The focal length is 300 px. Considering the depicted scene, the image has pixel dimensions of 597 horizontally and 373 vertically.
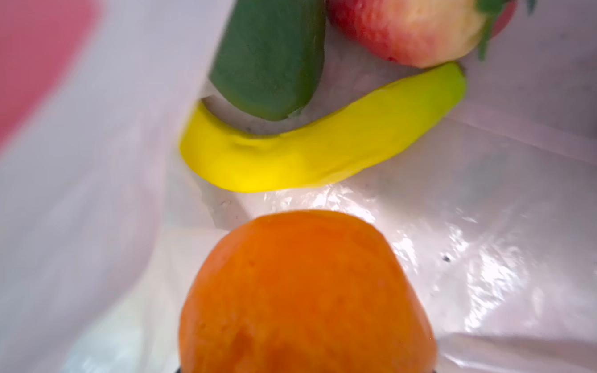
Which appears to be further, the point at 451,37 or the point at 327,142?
the point at 327,142

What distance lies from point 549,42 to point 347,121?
9.2cm

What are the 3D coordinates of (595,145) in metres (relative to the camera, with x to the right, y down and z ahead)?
(0.129, -0.017, 0.131)

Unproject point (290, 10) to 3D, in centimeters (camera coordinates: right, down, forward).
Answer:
(-0.3, -6.4, 11.5)

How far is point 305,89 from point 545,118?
0.108 m

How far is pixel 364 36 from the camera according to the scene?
12.6cm

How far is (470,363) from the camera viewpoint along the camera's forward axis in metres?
0.161

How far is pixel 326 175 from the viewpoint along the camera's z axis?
150 mm

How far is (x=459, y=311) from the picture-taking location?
15.9cm

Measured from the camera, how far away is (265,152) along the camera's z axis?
6.02 inches

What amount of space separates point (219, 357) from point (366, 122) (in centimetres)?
10.8

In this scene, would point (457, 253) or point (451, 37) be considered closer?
point (451, 37)

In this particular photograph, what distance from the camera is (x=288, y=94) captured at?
0.431 ft

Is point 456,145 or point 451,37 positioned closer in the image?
point 451,37

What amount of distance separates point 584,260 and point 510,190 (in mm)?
42

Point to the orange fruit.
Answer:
(303, 316)

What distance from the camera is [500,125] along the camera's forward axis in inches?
5.56

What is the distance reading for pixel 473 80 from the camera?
0.141 m
